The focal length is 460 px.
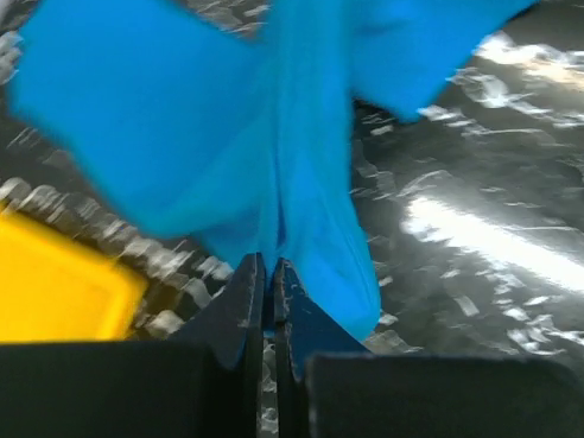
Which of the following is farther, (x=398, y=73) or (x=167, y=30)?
(x=167, y=30)

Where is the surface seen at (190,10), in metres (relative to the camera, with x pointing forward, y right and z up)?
(0.462, -0.103, 0.213)

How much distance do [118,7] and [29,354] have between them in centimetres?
52.4

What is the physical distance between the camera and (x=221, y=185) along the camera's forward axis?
0.405m

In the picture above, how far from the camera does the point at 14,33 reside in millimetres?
498

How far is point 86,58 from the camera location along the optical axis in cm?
47.6

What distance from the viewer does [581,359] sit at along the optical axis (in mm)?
382

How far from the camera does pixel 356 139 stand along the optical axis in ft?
1.394

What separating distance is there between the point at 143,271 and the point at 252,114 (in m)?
0.187

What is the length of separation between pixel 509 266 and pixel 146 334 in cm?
33.8

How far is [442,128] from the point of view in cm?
41.2

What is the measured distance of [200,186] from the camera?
1.376 ft

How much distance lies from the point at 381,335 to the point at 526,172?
0.187 metres

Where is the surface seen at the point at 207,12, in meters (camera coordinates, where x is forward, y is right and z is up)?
(0.459, -0.086, 0.209)

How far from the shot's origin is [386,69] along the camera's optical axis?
0.396m

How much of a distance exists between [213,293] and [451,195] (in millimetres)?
235

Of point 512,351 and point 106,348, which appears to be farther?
point 512,351

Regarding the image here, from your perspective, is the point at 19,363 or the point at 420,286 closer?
the point at 19,363

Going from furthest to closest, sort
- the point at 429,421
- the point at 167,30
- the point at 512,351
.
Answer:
1. the point at 167,30
2. the point at 512,351
3. the point at 429,421

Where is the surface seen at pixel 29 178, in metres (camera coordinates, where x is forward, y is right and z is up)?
(0.483, -0.282, 0.043)

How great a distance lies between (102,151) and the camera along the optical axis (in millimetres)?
464

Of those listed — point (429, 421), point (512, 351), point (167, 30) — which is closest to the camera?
point (429, 421)

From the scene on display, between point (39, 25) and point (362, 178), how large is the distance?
0.390 m
